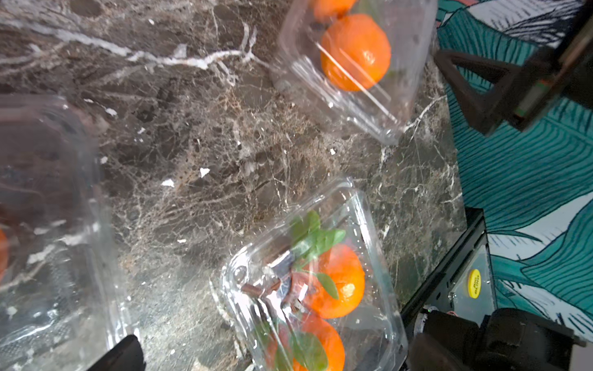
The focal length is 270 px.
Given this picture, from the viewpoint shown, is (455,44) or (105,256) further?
(455,44)

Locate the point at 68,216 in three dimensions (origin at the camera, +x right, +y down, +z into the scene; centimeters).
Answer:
(-13.3, 1.7, 14.8)

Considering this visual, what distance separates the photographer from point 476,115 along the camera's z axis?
23.0 cm

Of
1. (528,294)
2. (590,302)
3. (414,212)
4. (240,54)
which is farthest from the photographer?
(528,294)

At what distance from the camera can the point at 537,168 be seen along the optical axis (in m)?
0.52

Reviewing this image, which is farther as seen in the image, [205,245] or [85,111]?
[205,245]

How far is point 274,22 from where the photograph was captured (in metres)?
0.25

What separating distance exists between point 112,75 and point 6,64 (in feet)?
0.16

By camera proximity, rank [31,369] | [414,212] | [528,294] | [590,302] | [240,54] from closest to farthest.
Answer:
1. [31,369]
2. [240,54]
3. [414,212]
4. [590,302]
5. [528,294]

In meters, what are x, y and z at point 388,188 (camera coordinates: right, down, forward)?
(0.120, 0.004, 0.373)

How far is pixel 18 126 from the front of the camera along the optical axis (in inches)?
5.31

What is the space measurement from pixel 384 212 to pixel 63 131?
1.096 feet

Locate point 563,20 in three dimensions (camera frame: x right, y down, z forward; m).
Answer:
(0.387, -0.224, 0.440)

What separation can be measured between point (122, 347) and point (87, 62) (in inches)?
6.22

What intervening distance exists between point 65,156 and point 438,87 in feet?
1.68

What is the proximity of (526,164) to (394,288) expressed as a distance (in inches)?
13.87

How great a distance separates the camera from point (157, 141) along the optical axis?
183mm

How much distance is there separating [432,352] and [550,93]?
186 millimetres

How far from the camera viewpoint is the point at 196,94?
7.96 inches

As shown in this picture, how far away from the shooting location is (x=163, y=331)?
180 millimetres

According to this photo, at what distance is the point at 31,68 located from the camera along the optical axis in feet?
0.46

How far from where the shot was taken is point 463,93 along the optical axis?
0.779 feet

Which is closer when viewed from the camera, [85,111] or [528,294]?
[85,111]
